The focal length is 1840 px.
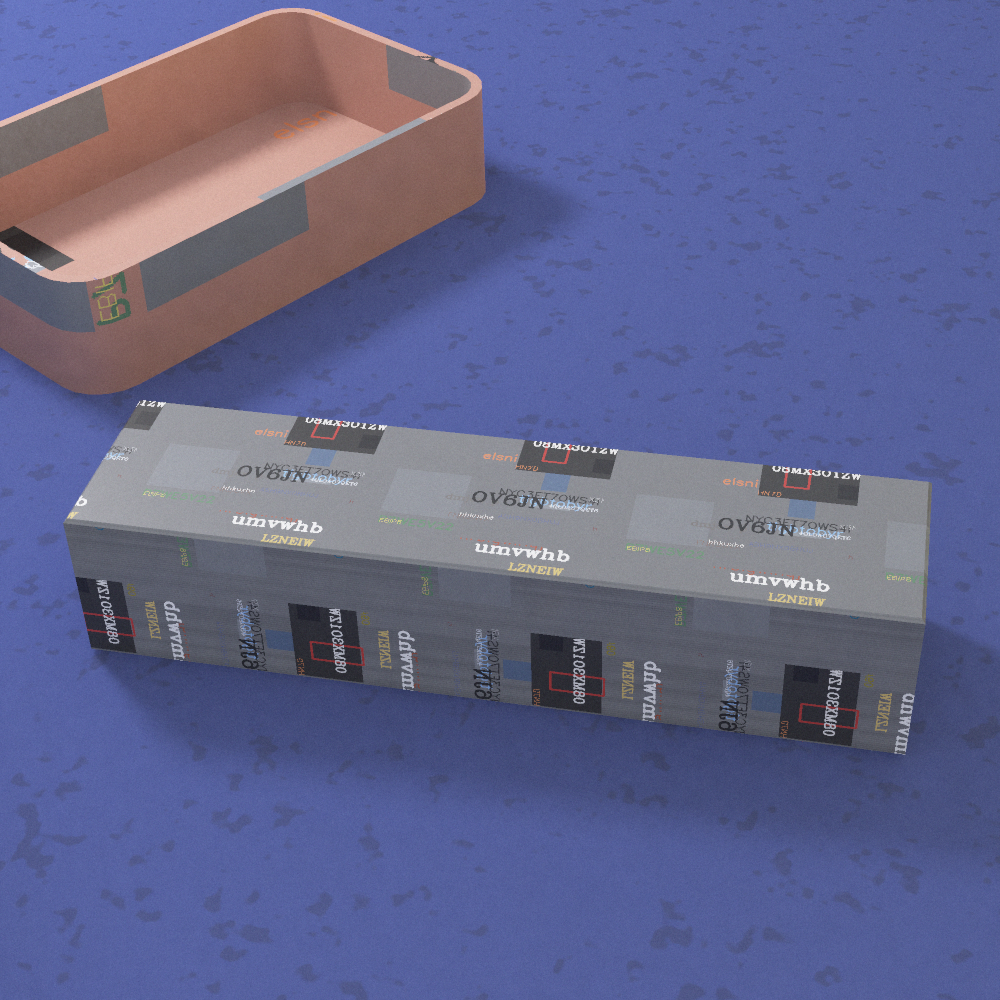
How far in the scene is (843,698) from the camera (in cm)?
36.7

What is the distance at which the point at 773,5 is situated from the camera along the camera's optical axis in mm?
665

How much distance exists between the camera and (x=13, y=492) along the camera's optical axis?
0.451 meters

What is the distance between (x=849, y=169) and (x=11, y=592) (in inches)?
11.45

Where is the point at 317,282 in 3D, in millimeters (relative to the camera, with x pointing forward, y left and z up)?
(520, 52, 61)

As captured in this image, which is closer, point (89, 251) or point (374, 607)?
point (374, 607)

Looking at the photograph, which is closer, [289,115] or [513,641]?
[513,641]

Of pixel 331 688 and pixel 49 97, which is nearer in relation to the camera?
pixel 331 688

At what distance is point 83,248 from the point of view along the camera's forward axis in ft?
1.761

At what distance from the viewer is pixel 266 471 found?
0.393 metres

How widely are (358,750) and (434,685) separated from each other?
0.022 metres

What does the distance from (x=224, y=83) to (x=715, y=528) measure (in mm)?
285

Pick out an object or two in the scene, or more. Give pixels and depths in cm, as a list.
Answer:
- tray [209,160]: 57.7 cm

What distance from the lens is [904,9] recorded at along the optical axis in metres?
0.659

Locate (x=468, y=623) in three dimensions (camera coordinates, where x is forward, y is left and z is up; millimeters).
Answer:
(376, 6, -25)

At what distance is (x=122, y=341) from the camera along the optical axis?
18.75 inches

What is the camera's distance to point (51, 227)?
1.795ft
